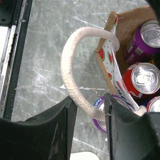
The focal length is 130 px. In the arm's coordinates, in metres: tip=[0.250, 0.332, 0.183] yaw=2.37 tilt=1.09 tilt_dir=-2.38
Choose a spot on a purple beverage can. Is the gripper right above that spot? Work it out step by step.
Purple beverage can: pixel (146, 42)
Where the gripper would land: (90, 100)
Error right in the picture ≈ 0.098 m
Error up in the picture ≈ 0.098 m
Picture right, in the arm's axes = (cos(yaw), sin(yaw)) = (cos(2.37), sin(2.37)) = (-0.717, 0.697)
Picture up, in the arm's axes = (-sin(yaw), cos(yaw)) = (-0.697, -0.717)
Move = error right · picture right + error up · picture up = 0.098 · (-0.717, 0.697) + 0.098 · (-0.697, -0.717) = (-0.139, -0.002) m
Goal = tip + move = (0.250, 0.332) + (-0.139, -0.002) = (0.111, 0.330) m
Distance to move = √((-0.139)² + (-0.002)²) = 0.139 m
Lined up (within 0.02 m)? 0.139 ≥ 0.02, so no
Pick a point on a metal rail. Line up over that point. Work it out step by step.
Metal rail: pixel (0, 56)
Where the gripper would land: (90, 100)
Error right in the picture ≈ -0.225 m
Error up in the picture ≈ 0.108 m
Picture right, in the arm's axes = (cos(yaw), sin(yaw)) = (cos(2.37), sin(2.37)) = (-0.717, 0.697)
Picture up, in the arm's axes = (-sin(yaw), cos(yaw)) = (-0.697, -0.717)
Move = error right · picture right + error up · picture up = -0.225 · (-0.717, 0.697) + 0.108 · (-0.697, -0.717) = (0.086, -0.234) m
Goal = tip + move = (0.250, 0.332) + (0.086, -0.234) = (0.336, 0.098) m
Distance to move = √(0.086² + (-0.234)²) = 0.249 m
Already lined up (within 0.02 m)? 0.249 ≥ 0.02, so no
